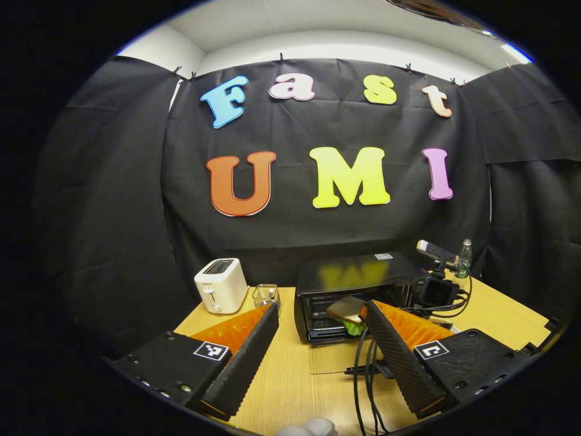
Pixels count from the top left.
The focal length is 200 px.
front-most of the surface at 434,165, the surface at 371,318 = surface at 371,318
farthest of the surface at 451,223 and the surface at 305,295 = surface at 451,223
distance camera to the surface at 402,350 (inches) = 2.4
